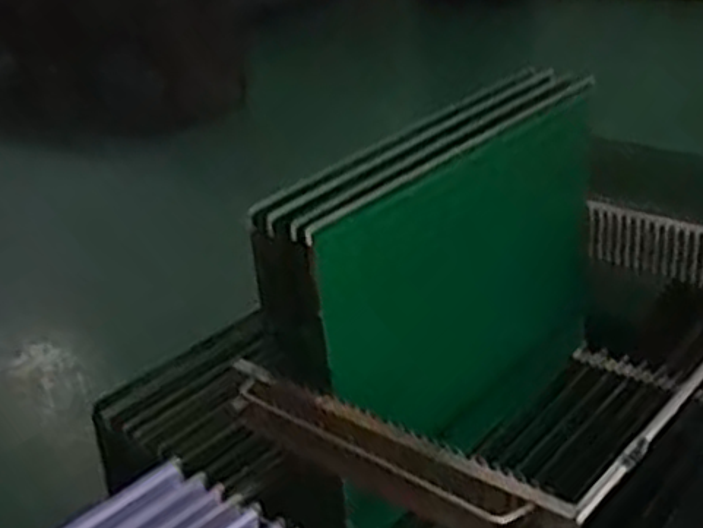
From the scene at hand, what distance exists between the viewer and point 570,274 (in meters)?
1.385

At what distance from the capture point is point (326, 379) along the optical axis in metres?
1.070

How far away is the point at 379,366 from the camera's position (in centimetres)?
113.8

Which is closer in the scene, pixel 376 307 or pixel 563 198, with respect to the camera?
pixel 376 307

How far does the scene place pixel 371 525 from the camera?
1050 millimetres

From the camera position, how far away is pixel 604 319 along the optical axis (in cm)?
141.3

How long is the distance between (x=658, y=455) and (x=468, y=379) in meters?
0.244

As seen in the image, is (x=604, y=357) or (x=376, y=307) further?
(x=604, y=357)

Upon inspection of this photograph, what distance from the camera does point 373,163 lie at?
3.365ft

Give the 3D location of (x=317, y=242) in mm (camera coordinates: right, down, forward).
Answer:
(-33, -22, 980)

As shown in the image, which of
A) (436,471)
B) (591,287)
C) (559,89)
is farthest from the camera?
(591,287)

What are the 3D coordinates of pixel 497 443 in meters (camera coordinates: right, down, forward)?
(0.187, 0.230, 1.249)

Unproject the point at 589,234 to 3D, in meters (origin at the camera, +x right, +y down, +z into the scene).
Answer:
(0.334, -0.041, 1.367)

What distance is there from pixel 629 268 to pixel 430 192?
0.437 metres

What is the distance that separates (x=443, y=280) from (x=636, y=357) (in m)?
0.400

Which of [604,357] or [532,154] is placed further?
[604,357]

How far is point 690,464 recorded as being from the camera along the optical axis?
1.180m

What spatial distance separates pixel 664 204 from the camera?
6.123ft

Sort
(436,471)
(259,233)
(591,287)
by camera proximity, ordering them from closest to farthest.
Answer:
1. (436,471)
2. (259,233)
3. (591,287)

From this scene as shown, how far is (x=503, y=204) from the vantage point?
1260 millimetres

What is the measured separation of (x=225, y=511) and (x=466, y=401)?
0.422 metres

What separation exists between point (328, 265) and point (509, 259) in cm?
35.4

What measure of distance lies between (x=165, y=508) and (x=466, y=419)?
1.502 feet
